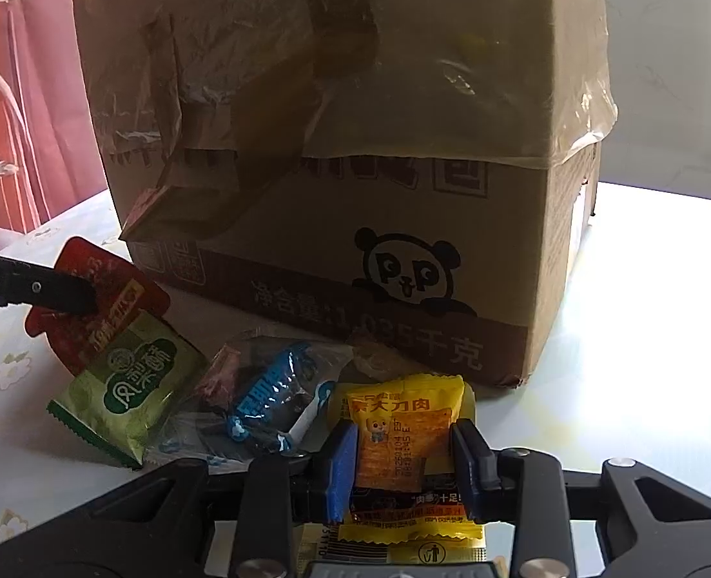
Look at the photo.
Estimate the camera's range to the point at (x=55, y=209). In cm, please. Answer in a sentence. The camera sees the point at (x=55, y=209) at a depth of 57 cm.
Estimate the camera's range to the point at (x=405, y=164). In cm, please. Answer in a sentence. The camera sees the point at (x=405, y=164) at a depth of 17 cm.
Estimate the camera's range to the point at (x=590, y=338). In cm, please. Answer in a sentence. The camera sees the point at (x=590, y=338) at a depth of 21 cm.
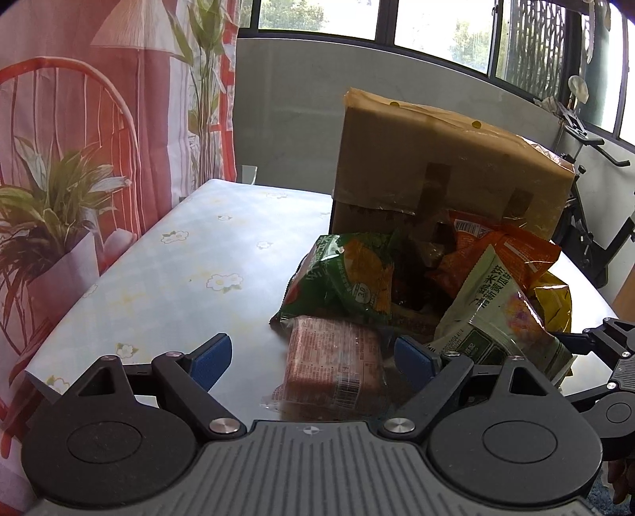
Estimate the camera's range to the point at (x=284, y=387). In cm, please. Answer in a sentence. The camera sees the point at (x=284, y=387) at a depth of 20 cm.
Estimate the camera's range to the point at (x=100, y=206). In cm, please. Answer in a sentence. The camera sees the point at (x=100, y=206) at a depth of 35 cm.
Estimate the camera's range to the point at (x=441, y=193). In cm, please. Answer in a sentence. The camera sees the point at (x=441, y=193) at a depth of 30 cm.
